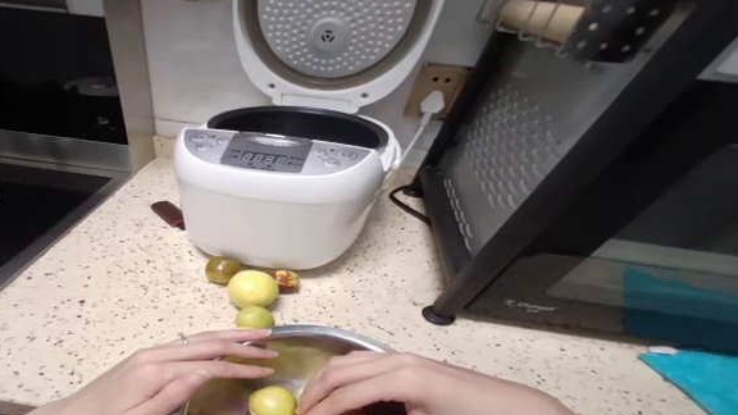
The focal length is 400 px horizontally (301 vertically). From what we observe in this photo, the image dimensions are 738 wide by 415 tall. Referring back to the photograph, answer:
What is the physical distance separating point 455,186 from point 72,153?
2.227 feet

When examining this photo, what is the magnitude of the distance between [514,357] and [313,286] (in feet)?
0.735

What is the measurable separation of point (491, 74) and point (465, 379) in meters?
0.521

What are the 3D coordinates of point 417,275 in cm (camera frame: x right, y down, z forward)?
(5.9, 11.3, 52.5)

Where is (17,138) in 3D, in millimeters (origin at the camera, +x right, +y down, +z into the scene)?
(-668, -194, 698)

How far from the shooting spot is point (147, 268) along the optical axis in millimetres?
413

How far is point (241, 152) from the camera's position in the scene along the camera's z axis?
1.226 feet

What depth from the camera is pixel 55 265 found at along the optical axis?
0.381 m

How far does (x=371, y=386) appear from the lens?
0.755ft

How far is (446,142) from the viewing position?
0.697 metres

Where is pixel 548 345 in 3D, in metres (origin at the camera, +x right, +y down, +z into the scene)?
(0.186, 0.194, 0.456)

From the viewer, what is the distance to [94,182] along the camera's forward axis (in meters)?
0.776

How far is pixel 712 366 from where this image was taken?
19.15 inches

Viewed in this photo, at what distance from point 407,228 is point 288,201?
0.979ft

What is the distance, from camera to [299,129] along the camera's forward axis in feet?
1.730

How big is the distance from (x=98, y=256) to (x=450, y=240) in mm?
422

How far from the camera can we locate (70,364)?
26.8cm

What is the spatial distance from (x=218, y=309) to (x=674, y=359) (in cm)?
48.2
